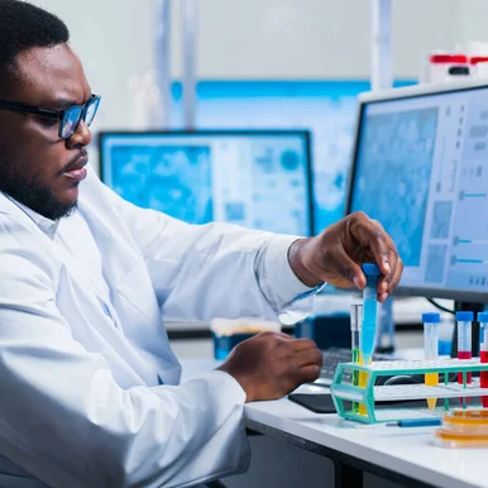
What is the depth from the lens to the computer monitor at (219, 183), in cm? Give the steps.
Edge pixels: (102, 180), (313, 180)
Real size across the view ≈ 38.5 cm
Size in the image = 313 - 102 = 211 px
Focal length ≈ 1690 px
Depth = focal length × real size / size in the image = 1690 × 38.5 / 211 = 308.4 cm
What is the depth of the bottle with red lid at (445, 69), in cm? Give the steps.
Edge pixels: (426, 68), (469, 68)
Real size across the view ≈ 5.9 cm
Size in the image = 469 - 426 = 43 px
Depth = focal length × real size / size in the image = 1690 × 5.9 / 43 = 231.9 cm
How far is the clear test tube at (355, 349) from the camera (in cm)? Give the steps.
Edge pixels: (356, 303), (355, 384)
Real size across the view ≈ 8.3 cm
Size in the image = √((356 - 355)² + (384 - 303)²) = 81 px
Depth = focal length × real size / size in the image = 1690 × 8.3 / 81 = 173.2 cm
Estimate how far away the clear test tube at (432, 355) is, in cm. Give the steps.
Edge pixels: (431, 312), (431, 409)
Real size across the view ≈ 10.1 cm
Size in the image = 409 - 312 = 97 px
Depth = focal length × real size / size in the image = 1690 × 10.1 / 97 = 176.0 cm
